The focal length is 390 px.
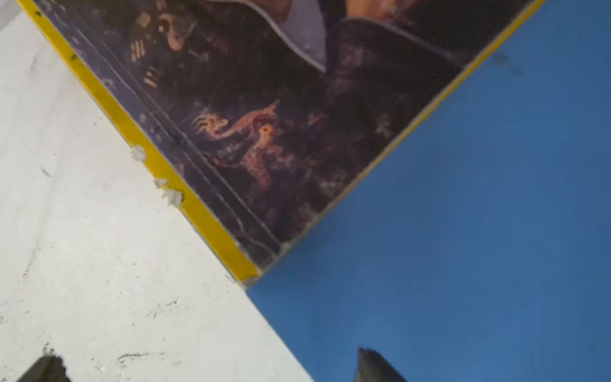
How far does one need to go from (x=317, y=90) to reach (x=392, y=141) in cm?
2.2

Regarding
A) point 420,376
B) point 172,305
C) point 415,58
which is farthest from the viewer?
point 172,305

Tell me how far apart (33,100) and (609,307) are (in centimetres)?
33.5

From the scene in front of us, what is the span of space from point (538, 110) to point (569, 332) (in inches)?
2.33

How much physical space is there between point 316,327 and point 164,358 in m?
0.174

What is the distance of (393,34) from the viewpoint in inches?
4.16

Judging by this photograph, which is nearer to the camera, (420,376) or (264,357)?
(420,376)

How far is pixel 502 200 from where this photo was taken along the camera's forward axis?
0.134 m

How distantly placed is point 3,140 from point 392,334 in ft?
0.985

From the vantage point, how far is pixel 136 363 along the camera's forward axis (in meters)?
0.250

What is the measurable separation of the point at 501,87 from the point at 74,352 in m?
0.278

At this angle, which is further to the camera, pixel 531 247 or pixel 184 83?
pixel 531 247

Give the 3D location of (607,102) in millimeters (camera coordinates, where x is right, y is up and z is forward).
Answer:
(85, 26, 140)

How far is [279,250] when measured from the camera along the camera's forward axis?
10.7cm

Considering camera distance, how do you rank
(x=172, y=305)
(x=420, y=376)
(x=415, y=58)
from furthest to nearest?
(x=172, y=305) → (x=420, y=376) → (x=415, y=58)

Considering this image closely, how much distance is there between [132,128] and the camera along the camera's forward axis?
109mm

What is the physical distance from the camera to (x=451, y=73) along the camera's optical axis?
0.106 m

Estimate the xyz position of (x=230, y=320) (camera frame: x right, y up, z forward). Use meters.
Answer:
(-0.052, -0.080, 0.260)

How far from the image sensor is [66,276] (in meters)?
0.251

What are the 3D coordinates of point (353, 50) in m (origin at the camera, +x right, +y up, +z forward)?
(0.011, 0.035, 0.106)

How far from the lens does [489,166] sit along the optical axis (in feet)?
0.441

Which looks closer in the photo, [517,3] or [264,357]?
[517,3]

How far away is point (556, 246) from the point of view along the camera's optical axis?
0.134m
